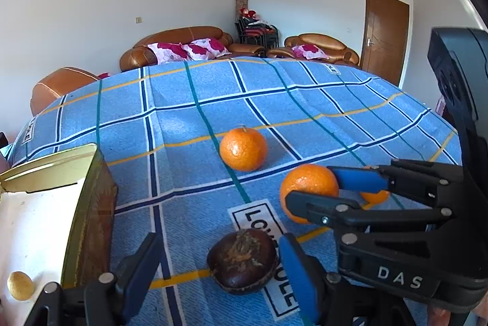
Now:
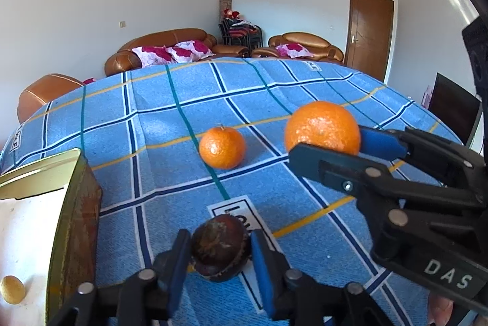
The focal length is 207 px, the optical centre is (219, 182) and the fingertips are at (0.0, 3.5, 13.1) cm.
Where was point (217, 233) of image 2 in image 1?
[250, 248]
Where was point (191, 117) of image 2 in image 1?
[210, 116]
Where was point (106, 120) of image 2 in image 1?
[123, 115]
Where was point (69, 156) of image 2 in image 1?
[85, 151]
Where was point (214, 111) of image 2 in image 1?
[234, 111]
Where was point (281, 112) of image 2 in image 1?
[301, 116]
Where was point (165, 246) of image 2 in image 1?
[184, 249]
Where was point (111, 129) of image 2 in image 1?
[128, 125]
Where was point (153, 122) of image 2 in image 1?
[171, 120]
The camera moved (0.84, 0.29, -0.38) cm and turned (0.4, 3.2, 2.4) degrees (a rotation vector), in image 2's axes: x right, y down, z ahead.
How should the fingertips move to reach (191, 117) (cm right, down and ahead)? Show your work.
Same point in image 1: (210, 116)
Lens distortion: small
With the camera's turn undone = (210, 116) rotated by (-0.4, -3.2, -2.4) degrees = (196, 118)
Disparity in x = 196 - 191 = 5 px, too small to triangulate
Depth by eye ~ 27.7 cm
Right of the camera ~ -3.9 cm
Down from the camera ~ -9.2 cm
From the fingertips = (right, down, depth) - fingertips = (-3.9, -9.2, 27.7) - (0.0, 3.5, 13.1) = (-3.9, -12.7, 14.6) cm
Between the fingers? no
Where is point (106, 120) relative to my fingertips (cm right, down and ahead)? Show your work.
Same point in image 1: (123, 115)
Lens distortion: too large to triangulate
Depth by eye ~ 26.7 cm
Right of the camera ~ -16.9 cm
Down from the camera ~ -9.4 cm
From the fingertips = (right, down, depth) - fingertips = (-16.9, -9.4, 26.7) - (0.0, 3.5, 13.1) = (-16.9, -12.9, 13.6) cm
Between the fingers? no
